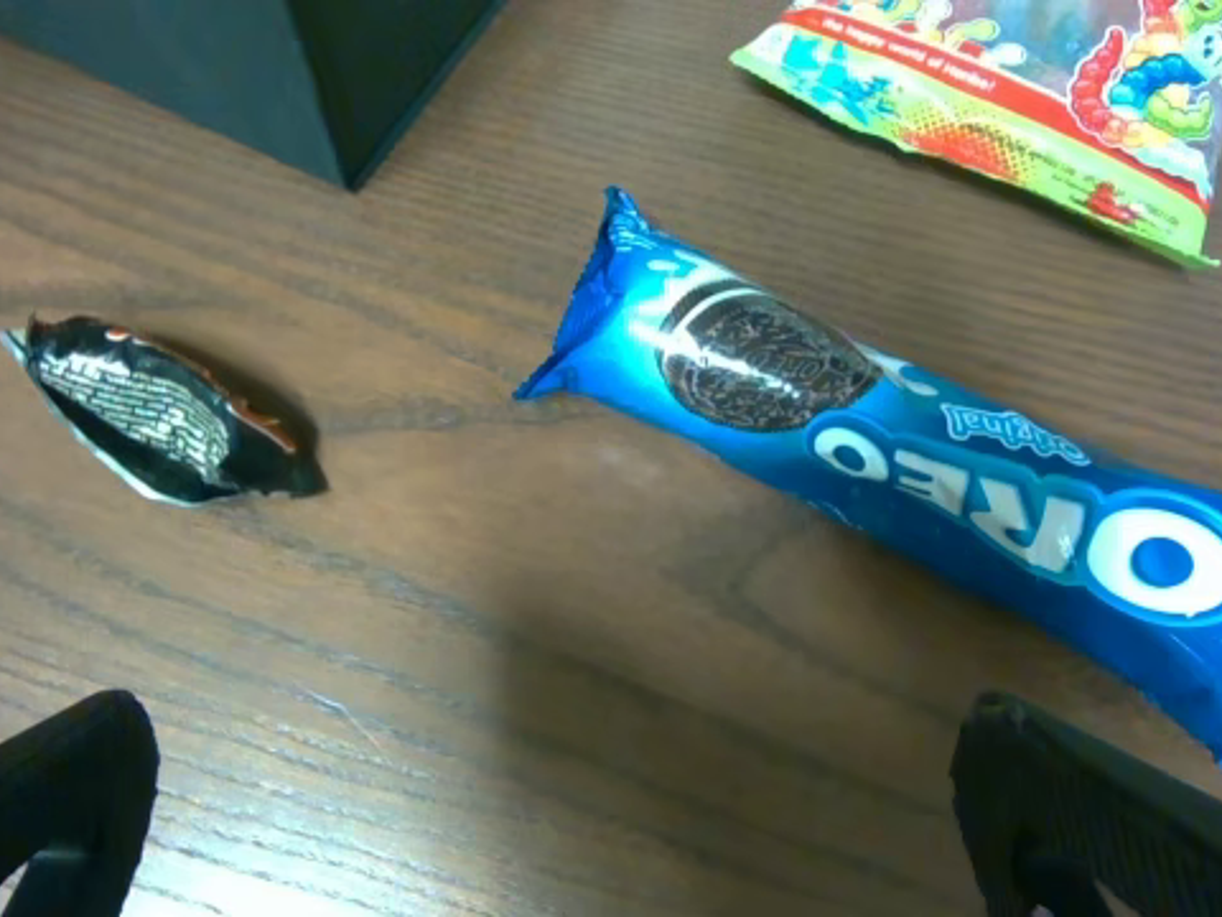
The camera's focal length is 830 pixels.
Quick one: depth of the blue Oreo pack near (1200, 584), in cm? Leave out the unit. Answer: 16.2
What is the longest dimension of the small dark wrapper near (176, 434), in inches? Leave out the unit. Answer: 3.2
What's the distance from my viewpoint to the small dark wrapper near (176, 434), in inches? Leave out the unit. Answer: 7.5
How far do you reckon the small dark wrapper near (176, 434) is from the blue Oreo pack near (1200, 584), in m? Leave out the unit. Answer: 0.218
